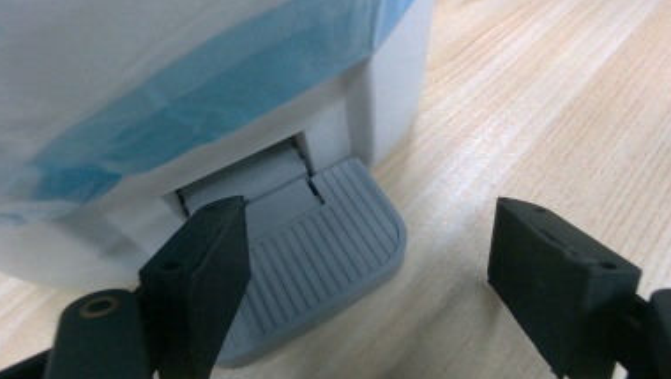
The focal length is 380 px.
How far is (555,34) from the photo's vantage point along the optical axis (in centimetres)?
16.8

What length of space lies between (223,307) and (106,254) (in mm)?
40

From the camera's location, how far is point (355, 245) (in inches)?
4.25

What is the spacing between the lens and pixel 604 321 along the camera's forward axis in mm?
60

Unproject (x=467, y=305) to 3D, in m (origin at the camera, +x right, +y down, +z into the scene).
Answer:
(0.036, 0.032, 0.104)

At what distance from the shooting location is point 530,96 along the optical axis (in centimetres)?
14.7

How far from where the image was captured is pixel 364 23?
0.07 meters

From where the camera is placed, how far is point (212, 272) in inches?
2.79

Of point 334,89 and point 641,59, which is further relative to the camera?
point 641,59

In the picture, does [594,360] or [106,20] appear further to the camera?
[594,360]

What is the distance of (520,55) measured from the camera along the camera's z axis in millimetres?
162

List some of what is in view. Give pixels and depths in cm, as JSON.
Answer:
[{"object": "ribbed grey pedal", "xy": [320, 256], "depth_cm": 10.8}]

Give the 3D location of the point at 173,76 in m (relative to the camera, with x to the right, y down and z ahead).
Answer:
(-0.024, -0.017, 0.057)

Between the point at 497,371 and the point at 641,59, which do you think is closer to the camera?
the point at 497,371

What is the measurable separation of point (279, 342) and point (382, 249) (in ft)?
0.12

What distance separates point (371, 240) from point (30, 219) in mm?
78

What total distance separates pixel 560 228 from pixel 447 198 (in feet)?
0.17

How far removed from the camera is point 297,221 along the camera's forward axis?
0.376 feet
